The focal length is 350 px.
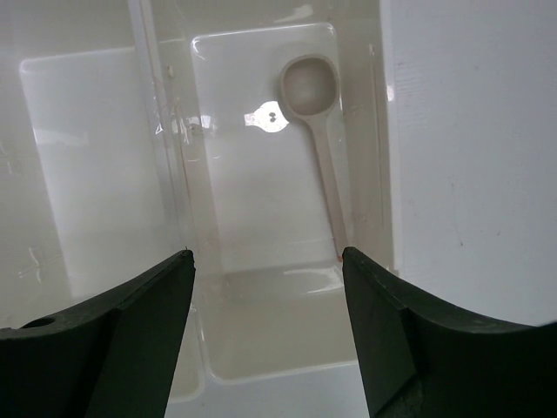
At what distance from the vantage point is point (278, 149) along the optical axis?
0.972ft

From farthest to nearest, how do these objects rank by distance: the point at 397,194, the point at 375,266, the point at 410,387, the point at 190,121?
the point at 190,121 → the point at 397,194 → the point at 375,266 → the point at 410,387

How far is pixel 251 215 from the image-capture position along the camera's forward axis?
1.001 ft

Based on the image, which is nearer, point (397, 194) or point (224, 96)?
point (397, 194)

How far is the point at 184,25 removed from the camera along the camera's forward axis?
252 mm

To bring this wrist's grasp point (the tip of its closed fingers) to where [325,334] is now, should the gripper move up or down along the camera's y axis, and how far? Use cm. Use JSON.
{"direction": "down", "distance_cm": 7.8}

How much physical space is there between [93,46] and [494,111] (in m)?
0.342

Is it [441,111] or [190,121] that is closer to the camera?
[190,121]

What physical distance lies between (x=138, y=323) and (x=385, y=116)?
0.182 m

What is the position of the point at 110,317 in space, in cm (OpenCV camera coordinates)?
(-3.9, 2.4, 7.9)

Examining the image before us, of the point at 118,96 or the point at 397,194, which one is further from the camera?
the point at 118,96

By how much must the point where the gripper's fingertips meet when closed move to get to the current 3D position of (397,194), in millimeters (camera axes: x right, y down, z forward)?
(80, -30, 70)

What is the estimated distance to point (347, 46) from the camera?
0.846 ft

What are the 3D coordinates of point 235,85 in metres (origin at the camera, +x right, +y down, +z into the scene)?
(-0.037, -0.104, 0.284)

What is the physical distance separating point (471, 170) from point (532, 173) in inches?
2.39

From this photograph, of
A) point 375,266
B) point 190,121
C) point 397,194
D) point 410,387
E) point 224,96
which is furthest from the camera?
point 224,96

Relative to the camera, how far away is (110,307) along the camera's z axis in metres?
0.084

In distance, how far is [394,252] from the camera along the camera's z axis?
22.6cm

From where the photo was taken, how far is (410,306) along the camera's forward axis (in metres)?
0.081

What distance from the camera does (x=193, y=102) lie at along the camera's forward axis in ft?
0.901

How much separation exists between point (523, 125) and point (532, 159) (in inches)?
1.30

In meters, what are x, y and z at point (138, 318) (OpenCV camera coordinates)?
(-0.038, 0.029, 0.091)

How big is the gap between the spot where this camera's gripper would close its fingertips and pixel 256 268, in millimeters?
169

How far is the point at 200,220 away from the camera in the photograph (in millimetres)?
257

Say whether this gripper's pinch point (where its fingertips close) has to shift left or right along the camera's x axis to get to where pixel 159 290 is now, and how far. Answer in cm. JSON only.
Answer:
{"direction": "left", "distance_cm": 3.2}

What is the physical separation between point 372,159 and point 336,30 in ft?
0.386

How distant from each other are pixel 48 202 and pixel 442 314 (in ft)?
1.034
